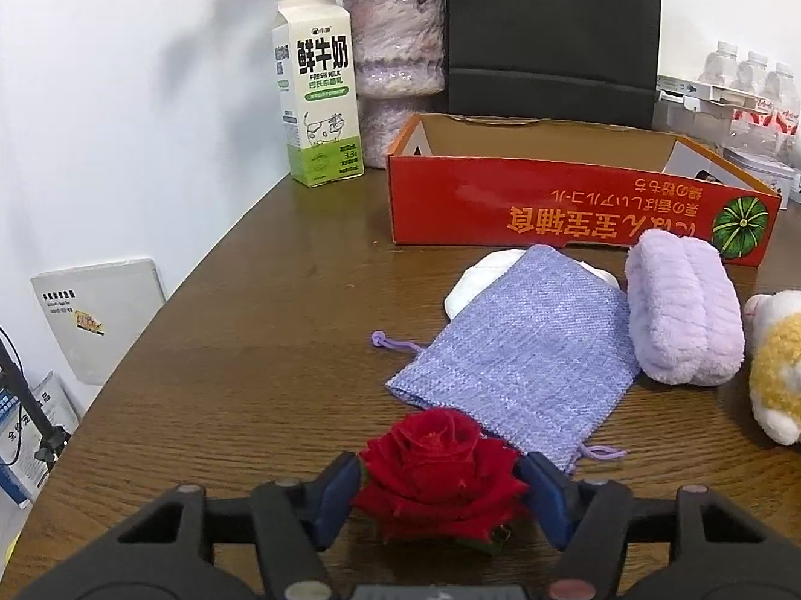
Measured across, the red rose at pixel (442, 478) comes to 44 mm.
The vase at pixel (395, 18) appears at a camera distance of 395 mm.
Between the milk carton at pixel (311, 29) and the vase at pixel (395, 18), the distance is 93 mm.
